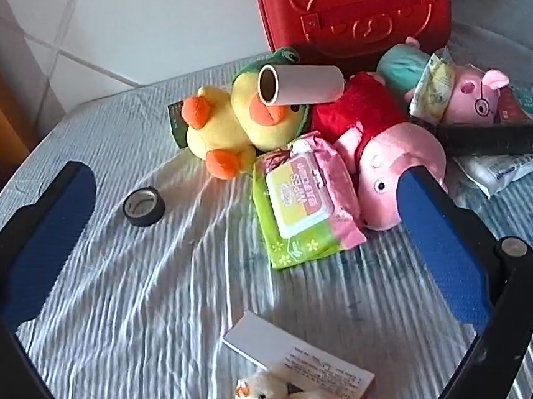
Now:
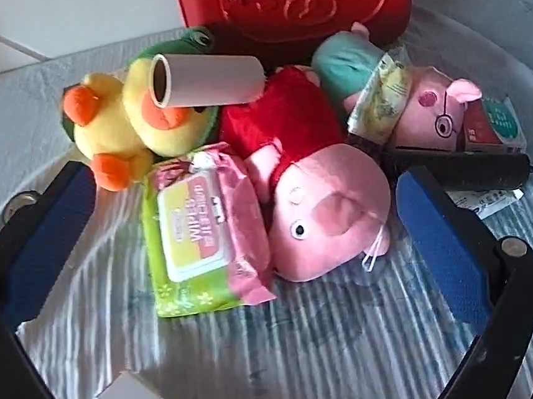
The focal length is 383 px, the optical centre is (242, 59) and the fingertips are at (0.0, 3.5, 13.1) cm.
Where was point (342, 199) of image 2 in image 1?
[411, 157]
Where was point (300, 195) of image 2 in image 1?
[379, 160]
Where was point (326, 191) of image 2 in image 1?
[398, 153]
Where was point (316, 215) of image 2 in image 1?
[393, 172]
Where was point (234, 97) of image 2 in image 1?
[322, 97]
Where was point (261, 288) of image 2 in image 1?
[356, 231]
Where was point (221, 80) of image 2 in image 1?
[313, 83]
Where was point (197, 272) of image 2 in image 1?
[304, 227]
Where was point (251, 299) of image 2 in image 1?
[348, 242]
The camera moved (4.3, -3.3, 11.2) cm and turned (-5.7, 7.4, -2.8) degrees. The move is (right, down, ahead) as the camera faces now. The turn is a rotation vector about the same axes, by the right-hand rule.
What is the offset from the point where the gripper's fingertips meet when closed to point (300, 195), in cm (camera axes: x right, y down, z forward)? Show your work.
Same point in image 1: (379, 160)
Lens distortion: significant, but it mostly cancels in the depth
Without the rotation = (379, 160) rotated by (5.7, -7.4, 2.8) degrees = (319, 122)
Parallax in y = 122 − 195 = -73 px
Pixels from centre = 122 − 59 = 63 px
Depth = (focal length × move down − pixels from centre × move ahead) ÷ parallax = (383 × (-3.3) − 63 × 11.2) ÷ (-73) = (-1263.9 − 705.6) ÷ (-73) = -1969.5 ÷ (-73) = 27.0 cm
Right of the camera ≈ 4.3 cm
Down from the camera ≈ 10.2 cm
From the fingertips = (right, down, depth) − fingertips = (4.3, 10.2, 27.0) − (0.0, 3.5, 13.1) = (4.3, 6.7, 13.9) cm
Would the fingertips close on that exact spot? no
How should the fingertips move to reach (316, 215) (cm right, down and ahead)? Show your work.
Same point in image 1: (393, 172)
Lens distortion: significant, but it mostly cancels in the depth
Without the rotation = (393, 172) rotated by (5.7, -7.4, 2.8) degrees = (331, 134)
Parallax in y = 134 − 215 = -81 px
Pixels from centre = 134 − 59 = 75 px
Depth = (focal length × move down − pixels from centre × move ahead) ÷ parallax = (383 × (-3.3) − 75 × 11.2) ÷ (-81) = (-1263.9 − 840) ÷ (-81) = -2103.9 ÷ (-81) = 26.0 cm
Right of the camera ≈ 5.4 cm
Down from the camera ≈ 11.4 cm
From the fingertips = (right, down, depth) − fingertips = (5.4, 11.4, 26.0) − (0.0, 3.5, 13.1) = (5.4, 7.9, 12.9) cm
Would the fingertips close on that exact spot? no
